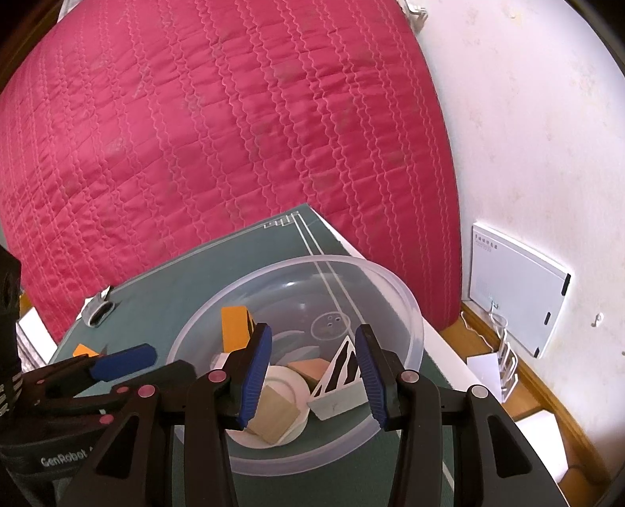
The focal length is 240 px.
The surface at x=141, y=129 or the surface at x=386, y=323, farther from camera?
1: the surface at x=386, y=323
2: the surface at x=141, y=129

2

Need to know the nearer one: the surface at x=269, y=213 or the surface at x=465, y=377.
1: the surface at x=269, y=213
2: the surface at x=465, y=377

2

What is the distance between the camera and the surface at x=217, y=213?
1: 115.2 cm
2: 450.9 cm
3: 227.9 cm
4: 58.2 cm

4

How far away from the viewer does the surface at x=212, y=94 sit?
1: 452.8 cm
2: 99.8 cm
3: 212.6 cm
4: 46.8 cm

4

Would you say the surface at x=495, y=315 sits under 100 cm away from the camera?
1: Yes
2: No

1

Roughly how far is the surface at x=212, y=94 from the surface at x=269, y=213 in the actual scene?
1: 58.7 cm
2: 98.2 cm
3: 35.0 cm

3

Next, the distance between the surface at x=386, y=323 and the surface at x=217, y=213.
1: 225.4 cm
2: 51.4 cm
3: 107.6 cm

2

